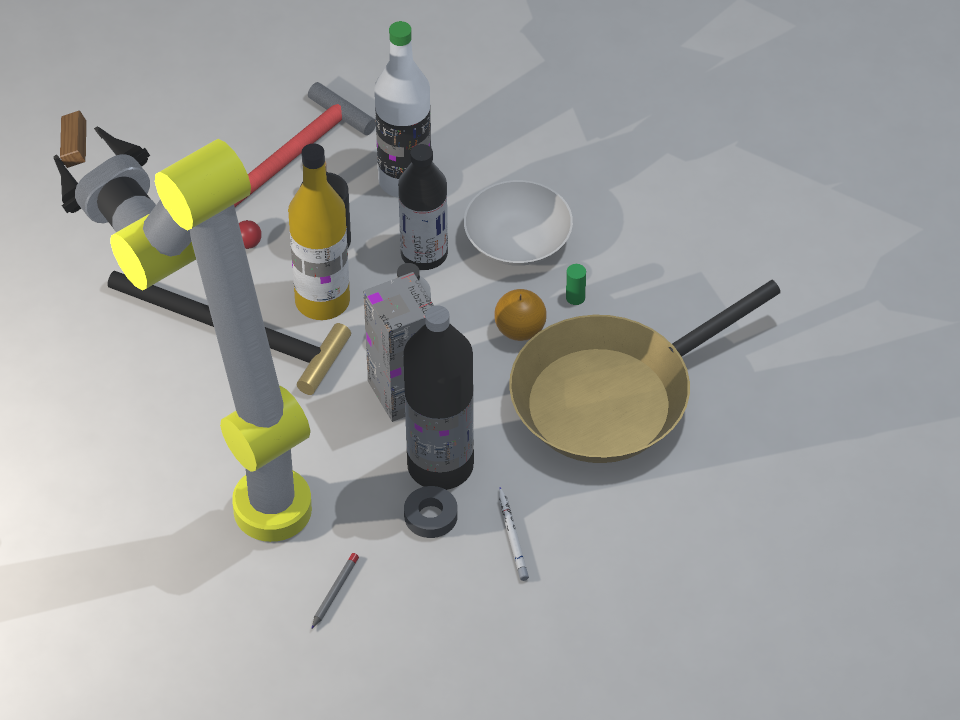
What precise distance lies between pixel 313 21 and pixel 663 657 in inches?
47.70

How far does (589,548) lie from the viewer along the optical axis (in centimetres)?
421.5

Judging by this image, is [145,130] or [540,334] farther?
[145,130]

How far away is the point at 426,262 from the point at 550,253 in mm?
172

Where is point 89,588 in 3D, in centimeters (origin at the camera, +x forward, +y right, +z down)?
(417.9, -50.0, 29.3)

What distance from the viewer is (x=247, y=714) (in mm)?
4061

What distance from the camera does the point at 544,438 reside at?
4.310 meters

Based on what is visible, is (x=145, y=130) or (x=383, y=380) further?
(x=145, y=130)

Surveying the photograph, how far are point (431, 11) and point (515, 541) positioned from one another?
3.184ft

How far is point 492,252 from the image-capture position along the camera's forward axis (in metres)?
4.515

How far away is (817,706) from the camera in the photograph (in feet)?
13.338

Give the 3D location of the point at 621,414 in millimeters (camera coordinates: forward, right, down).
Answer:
(4345, 189, 73)

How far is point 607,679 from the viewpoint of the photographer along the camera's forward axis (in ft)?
13.422

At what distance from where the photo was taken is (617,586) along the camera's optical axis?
417.8 cm

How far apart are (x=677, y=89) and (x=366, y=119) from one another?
455 mm

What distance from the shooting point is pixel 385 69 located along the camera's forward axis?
443.6cm

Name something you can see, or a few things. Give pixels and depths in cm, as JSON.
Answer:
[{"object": "marker", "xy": [513, 536], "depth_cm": 421.3}, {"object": "pen", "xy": [335, 589], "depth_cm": 416.4}]

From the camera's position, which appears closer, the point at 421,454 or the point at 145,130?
the point at 421,454
